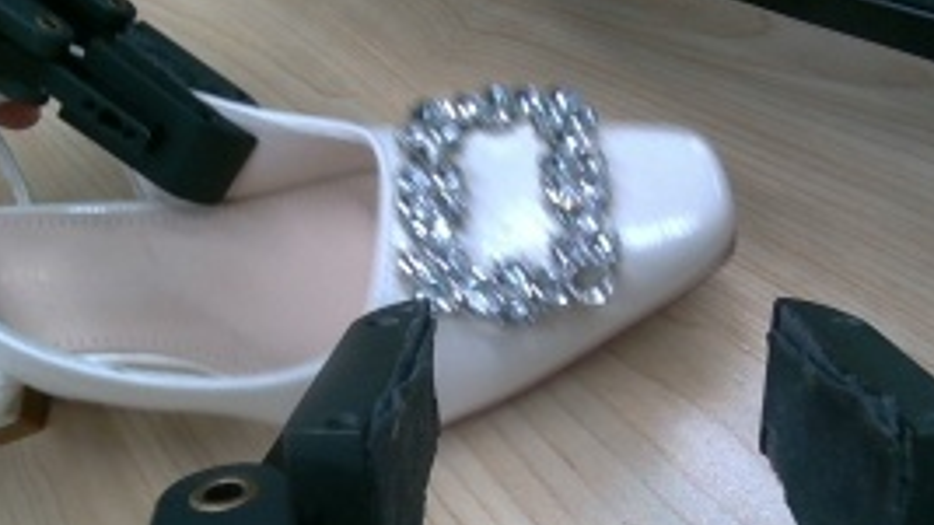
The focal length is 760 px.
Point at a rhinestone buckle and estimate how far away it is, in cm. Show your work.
Pixel: (508, 292)
Opposite edges: (400, 210), (610, 199)
Size in the image = sqrt((610 - 400)^2 + (210 - 199)^2) = 210 px
True size ≈ 4.2 cm
Distance from the camera = focal length * true size / size in the image = 760 * 4.2 / 210 = 15.2 cm
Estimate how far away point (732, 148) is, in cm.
20.4
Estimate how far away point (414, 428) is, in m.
0.08
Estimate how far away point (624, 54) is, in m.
0.24
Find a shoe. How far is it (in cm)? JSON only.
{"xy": [519, 211], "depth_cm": 15.5}
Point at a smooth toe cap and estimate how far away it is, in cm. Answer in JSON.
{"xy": [673, 197], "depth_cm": 15.8}
